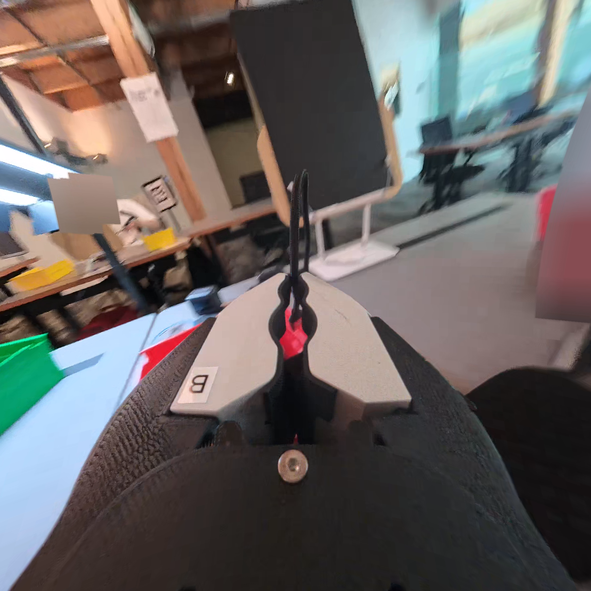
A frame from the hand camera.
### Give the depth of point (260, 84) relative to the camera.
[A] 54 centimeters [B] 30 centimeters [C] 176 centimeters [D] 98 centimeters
A

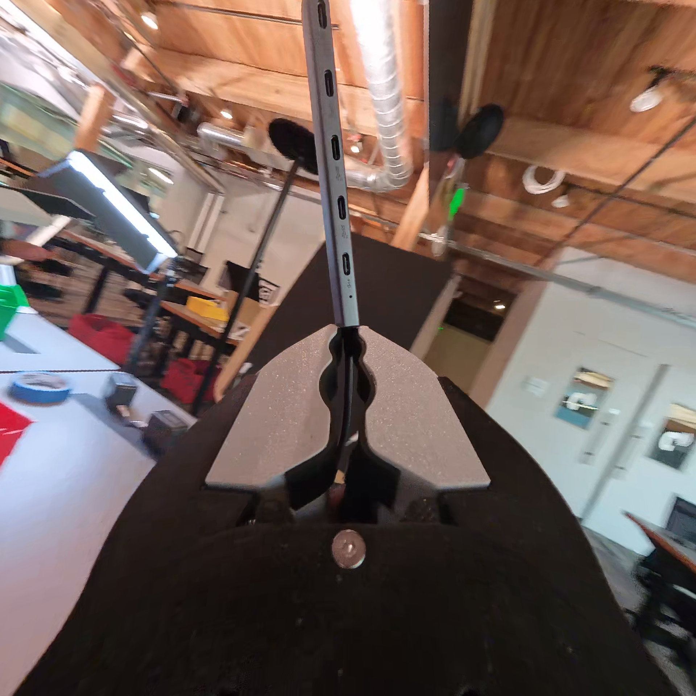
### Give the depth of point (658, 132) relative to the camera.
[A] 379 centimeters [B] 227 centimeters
B

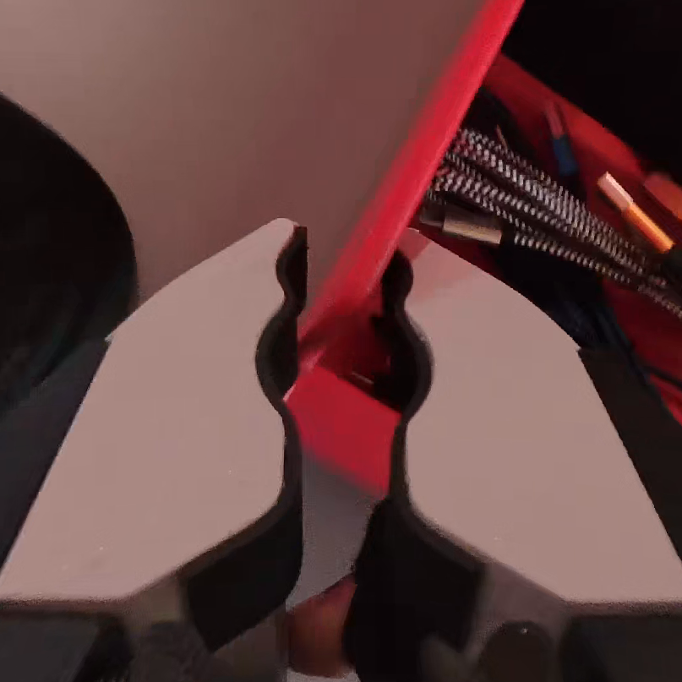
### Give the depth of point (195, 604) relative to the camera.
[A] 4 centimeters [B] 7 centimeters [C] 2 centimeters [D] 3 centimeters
B

